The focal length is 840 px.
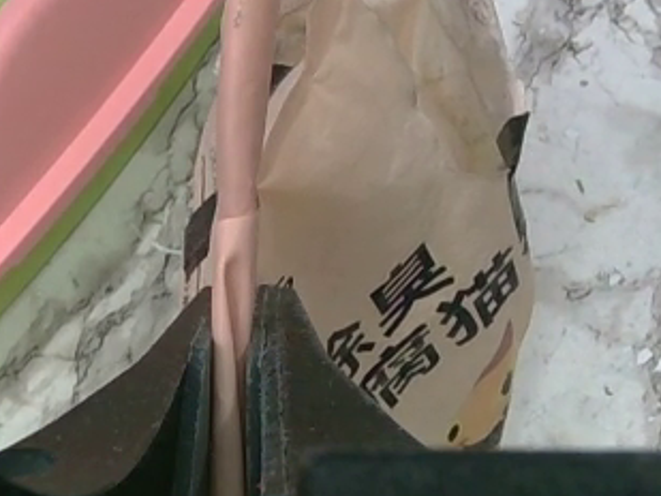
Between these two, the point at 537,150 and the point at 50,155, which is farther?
the point at 537,150

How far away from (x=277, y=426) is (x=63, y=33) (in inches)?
10.69

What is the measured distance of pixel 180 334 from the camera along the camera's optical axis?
115 mm

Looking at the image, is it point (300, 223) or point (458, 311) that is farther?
point (458, 311)

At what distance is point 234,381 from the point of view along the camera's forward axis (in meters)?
0.108

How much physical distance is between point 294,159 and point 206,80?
11.83 inches

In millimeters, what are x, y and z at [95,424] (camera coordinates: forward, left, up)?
(85, 24, -18)

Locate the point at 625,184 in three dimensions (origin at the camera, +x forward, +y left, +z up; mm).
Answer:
(426, -147, 32)

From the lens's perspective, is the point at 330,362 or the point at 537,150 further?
the point at 537,150

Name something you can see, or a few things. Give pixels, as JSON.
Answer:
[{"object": "thin pink strip", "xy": [244, 63]}]

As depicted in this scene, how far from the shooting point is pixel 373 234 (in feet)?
0.624

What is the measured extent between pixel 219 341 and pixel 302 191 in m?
0.062

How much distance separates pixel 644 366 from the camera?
0.395 metres

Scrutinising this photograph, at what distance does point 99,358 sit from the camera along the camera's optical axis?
403mm

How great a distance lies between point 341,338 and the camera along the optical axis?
0.665ft

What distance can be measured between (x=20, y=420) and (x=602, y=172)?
31.0cm

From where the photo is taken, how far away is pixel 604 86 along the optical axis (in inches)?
17.54

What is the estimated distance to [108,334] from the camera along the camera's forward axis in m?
0.407
